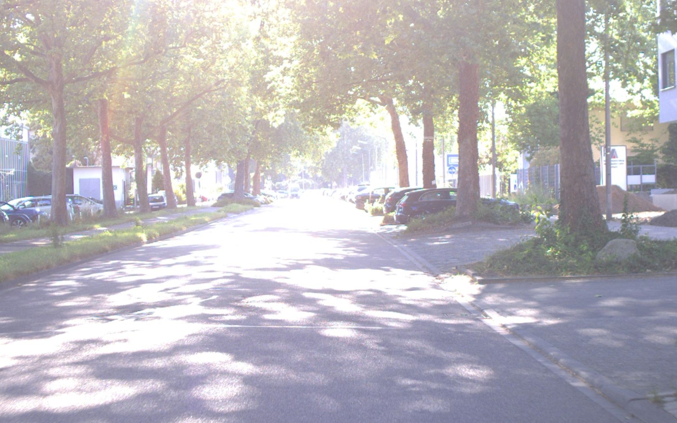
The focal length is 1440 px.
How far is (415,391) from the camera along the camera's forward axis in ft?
36.2

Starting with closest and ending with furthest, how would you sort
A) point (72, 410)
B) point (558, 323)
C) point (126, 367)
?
point (72, 410)
point (126, 367)
point (558, 323)

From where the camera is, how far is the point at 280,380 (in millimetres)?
11525

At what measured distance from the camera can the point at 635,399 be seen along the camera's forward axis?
10331mm

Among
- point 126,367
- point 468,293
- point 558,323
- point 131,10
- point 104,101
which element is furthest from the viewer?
point 104,101

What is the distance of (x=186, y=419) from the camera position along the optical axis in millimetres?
9650

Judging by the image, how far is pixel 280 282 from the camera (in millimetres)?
23877

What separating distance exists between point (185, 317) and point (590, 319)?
477cm

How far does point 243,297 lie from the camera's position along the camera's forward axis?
66.7ft

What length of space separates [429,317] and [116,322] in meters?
3.83

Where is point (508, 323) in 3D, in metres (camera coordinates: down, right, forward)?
(1.34, 2.05, 17.44)

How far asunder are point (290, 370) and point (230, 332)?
10.5 ft

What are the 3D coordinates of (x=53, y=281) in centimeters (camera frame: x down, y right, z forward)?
(123, -507, 2566)

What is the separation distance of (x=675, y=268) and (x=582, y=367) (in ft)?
36.3

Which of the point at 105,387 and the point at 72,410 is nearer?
the point at 72,410

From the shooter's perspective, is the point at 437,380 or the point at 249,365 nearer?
the point at 437,380

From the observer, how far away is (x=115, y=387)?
11062mm

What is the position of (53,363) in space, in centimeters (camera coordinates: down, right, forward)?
(136, -256, 1297)

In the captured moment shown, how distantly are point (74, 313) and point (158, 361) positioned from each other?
5.85 metres

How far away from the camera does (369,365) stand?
41.7ft

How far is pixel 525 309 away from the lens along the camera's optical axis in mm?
18975

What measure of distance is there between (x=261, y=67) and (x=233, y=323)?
190 ft

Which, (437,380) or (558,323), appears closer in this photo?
(437,380)
